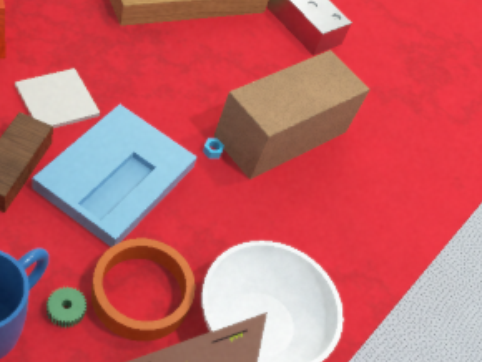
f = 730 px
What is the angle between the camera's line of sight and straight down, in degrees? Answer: 39
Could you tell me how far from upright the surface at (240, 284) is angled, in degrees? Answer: 49
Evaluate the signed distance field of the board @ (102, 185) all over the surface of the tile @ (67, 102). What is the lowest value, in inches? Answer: 0.5
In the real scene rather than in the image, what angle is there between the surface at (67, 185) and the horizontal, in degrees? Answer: 0
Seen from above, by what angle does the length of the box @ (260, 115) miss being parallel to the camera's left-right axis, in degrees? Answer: 38
